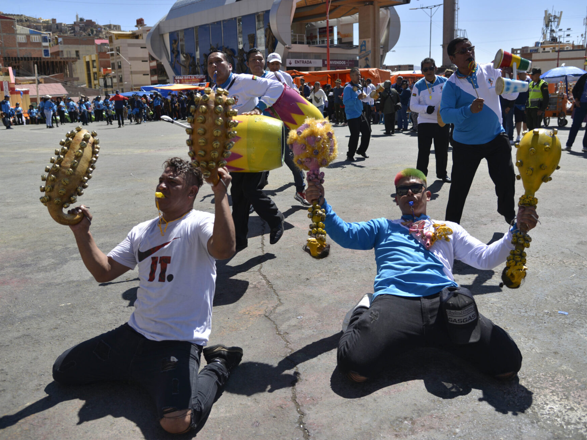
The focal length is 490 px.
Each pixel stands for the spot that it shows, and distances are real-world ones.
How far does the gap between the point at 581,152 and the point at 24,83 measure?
81.2 metres

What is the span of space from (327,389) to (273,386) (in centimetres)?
32

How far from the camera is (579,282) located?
4.26m

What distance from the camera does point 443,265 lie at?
10.3 feet

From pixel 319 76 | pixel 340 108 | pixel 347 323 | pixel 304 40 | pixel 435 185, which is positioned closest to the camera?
pixel 347 323

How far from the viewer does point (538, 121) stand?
14.2 meters

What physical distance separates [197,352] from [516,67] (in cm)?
446

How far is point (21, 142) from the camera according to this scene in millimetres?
18880

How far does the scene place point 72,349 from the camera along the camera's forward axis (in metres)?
2.91

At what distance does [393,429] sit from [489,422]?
489mm

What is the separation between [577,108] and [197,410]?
11935 mm

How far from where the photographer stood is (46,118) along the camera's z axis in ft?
95.5

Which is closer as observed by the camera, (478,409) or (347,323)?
(478,409)

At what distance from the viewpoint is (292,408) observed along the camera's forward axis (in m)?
2.69

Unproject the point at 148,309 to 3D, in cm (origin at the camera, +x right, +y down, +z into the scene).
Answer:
(-84, 52, 284)

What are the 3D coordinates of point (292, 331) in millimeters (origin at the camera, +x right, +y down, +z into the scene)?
(-7, 806, 3549)

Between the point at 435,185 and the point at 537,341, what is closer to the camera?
the point at 537,341

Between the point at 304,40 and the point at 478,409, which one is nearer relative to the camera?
the point at 478,409

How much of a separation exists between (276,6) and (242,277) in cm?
5295

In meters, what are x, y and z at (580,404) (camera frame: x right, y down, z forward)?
(1.52, 0.98, 2.61)

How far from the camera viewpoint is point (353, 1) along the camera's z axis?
5423 centimetres

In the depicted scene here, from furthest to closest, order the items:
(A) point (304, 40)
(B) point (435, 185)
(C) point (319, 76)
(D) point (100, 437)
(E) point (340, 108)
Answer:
(A) point (304, 40)
(C) point (319, 76)
(E) point (340, 108)
(B) point (435, 185)
(D) point (100, 437)

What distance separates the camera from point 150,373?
2.67 m
